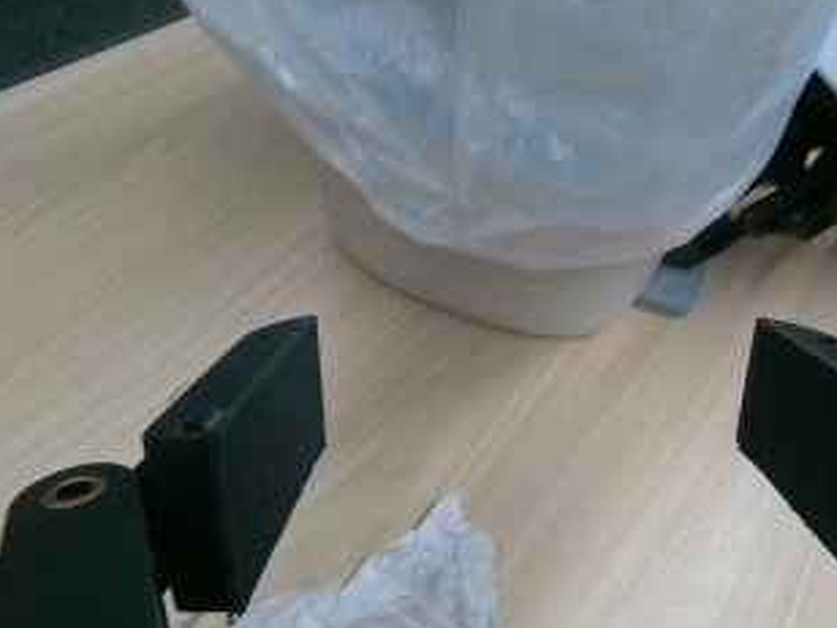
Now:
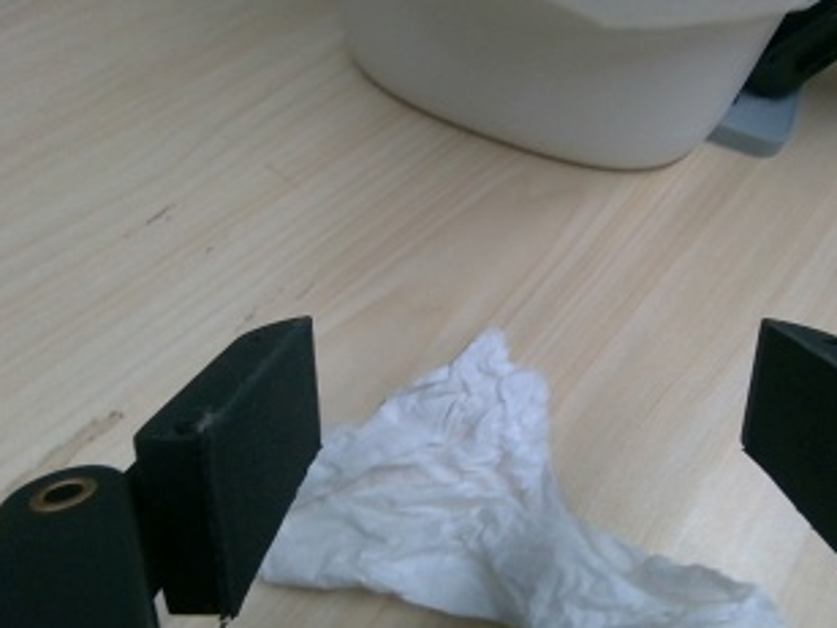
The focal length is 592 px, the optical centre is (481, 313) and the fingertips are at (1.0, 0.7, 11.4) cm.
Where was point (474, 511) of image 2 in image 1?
out of view
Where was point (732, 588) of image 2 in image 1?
out of view
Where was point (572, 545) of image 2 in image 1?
out of view
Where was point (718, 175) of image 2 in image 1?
[640, 335]
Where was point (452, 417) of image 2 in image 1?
[418, 573]
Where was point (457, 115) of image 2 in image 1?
[423, 292]
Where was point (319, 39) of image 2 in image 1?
[306, 218]
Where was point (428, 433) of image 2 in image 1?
[398, 587]
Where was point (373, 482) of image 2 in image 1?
out of view
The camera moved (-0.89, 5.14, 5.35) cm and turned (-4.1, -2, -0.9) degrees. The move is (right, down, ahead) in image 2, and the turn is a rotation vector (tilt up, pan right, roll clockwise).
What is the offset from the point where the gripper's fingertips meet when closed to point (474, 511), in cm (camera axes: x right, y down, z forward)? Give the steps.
Same point in image 1: out of view, so can't triangulate
Estimated depth ≈ 16.7 cm
Right of the camera = (x - centre x) · depth / focal length = (474 - 481) · 16.7 / 592 = -0.2 cm
Down from the camera = (y - centre y) · depth / focal length = (511 - 313) · 16.7 / 592 = 5.6 cm
Offset = (right, down, depth) - fingertips = (-0.2, 5.6, 16.7) - (1.0, 0.7, 11.4) = (-1.2, 4.9, 5.3) cm
Would closing now pinch that exact spot? no
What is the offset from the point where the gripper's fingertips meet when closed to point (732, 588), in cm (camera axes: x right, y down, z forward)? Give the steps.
Same point in image 1: out of view, so can't triangulate
Estimated depth ≈ 15.3 cm
Right of the camera = (x - centre x) · depth / focal length = (732 - 481) · 15.3 / 592 = 6.5 cm
Down from the camera = (y - centre y) · depth / focal length = (588 - 313) · 15.3 / 592 = 7.1 cm
Offset = (right, down, depth) - fingertips = (6.5, 7.1, 15.3) - (1.0, 0.7, 11.4) = (5.5, 6.4, 3.9) cm
Would closing now pinch that exact spot? no
